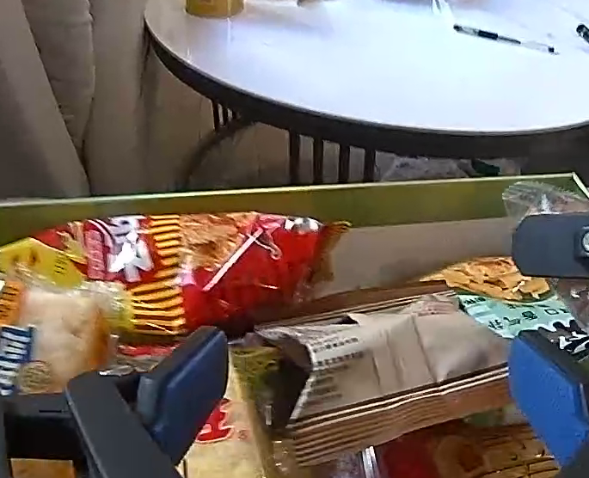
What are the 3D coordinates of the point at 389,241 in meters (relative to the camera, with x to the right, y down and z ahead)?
(0.043, 0.001, 0.290)

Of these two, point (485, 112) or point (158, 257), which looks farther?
point (485, 112)

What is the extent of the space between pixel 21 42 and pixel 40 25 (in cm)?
5.8

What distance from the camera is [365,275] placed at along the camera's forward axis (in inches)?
11.55

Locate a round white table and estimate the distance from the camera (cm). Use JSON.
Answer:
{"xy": [389, 63], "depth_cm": 73.5}

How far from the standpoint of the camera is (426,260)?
0.295 m

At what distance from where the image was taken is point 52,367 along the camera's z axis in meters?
0.170

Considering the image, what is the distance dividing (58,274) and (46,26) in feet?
1.157

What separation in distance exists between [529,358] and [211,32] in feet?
2.416

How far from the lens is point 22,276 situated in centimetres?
19.6

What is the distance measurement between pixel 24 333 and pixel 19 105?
1.068 ft

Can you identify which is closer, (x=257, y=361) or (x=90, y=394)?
(x=90, y=394)

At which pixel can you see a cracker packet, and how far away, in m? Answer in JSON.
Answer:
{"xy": [47, 337], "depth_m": 0.176}

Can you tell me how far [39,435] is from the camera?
9.3 centimetres

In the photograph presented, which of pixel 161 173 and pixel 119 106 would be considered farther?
pixel 161 173

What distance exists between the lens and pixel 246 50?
0.745 m

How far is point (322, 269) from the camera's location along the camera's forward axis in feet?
0.806

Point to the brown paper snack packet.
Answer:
(408, 372)

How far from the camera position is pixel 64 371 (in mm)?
171

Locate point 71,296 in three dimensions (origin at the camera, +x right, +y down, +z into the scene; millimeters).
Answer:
(-69, 18, 190)
